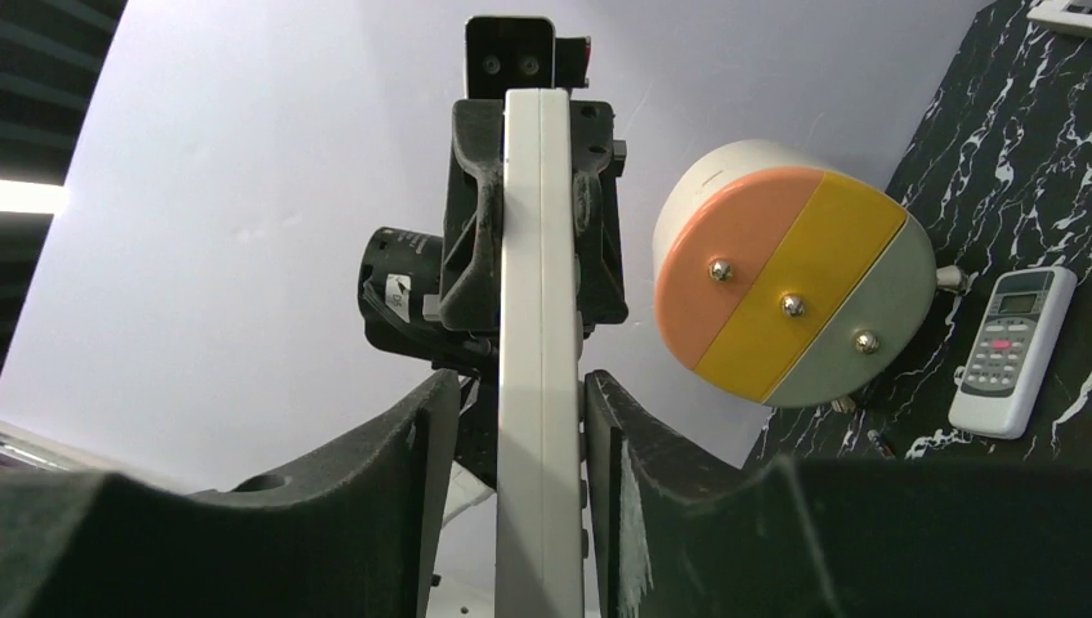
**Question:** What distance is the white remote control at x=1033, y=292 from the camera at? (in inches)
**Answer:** 16.2 in

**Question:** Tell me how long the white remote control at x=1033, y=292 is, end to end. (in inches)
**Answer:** 5.3 in

